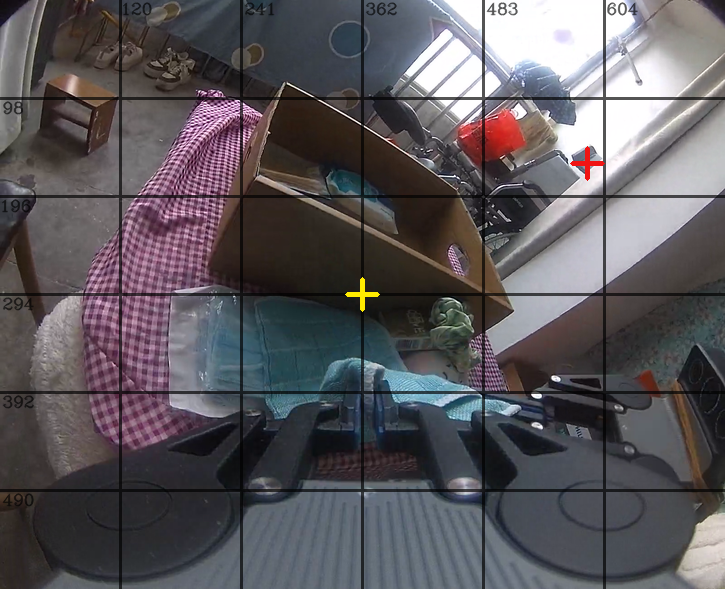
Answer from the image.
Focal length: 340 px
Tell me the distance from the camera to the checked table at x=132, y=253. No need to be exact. Around 254 millimetres.
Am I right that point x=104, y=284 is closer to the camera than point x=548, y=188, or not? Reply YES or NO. YES
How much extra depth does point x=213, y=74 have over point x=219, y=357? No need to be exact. About 1161 millimetres further away.
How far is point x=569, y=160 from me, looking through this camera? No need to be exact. Its depth is about 1711 millimetres.
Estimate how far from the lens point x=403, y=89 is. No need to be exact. Somewhere near 1669 millimetres.
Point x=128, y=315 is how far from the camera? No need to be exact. Close to 230 millimetres.
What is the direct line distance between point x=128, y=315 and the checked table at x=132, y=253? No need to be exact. 63 millimetres or so.
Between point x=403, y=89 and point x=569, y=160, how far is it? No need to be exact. 1124 millimetres or so.
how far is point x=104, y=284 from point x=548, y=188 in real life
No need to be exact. Somewhere around 1876 millimetres.
